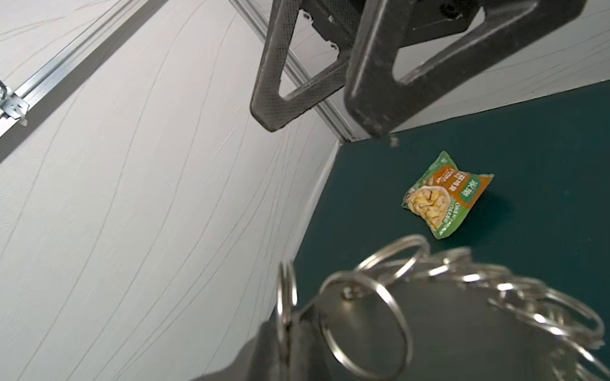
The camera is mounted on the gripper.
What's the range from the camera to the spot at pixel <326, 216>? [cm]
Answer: 90.8 cm
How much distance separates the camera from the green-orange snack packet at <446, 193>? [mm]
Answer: 699 mm
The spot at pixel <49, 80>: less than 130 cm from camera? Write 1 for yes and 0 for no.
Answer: 1
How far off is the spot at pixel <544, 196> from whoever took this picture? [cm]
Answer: 61.3 cm
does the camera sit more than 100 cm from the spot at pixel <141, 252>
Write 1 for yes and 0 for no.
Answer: 0
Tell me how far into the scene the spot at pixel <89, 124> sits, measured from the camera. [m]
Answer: 0.627 m
